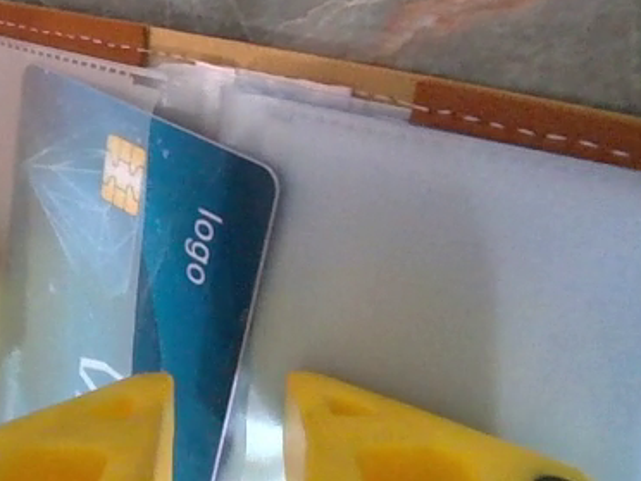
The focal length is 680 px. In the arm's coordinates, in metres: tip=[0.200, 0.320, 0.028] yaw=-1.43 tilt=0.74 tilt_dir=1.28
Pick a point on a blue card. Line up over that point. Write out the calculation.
Blue card: at (140, 218)
Going straight down, the gripper lands at: (244, 396)
Gap right in the picture ~ -0.020 m
Gap up in the picture ~ 0.023 m
Picture right, in the arm's axes = (cos(yaw), sin(yaw)) = (cos(-1.43), sin(-1.43)) = (0.140, -0.990)
Picture up, in the arm's axes = (-sin(yaw), cos(yaw)) = (0.990, 0.140)
Move = gap right * picture right + gap up * picture up = -0.020 * (0.140, -0.990) + 0.023 * (0.990, 0.140) = (0.020, 0.023) m
Target = tip + move = (0.200, 0.320) + (0.020, 0.023) = (0.220, 0.343) m
Distance to move = sqrt(0.020**2 + 0.023**2) = 0.030 m
Lined up before the move (within 0.02 m)? 0.030 >= 0.02, so no
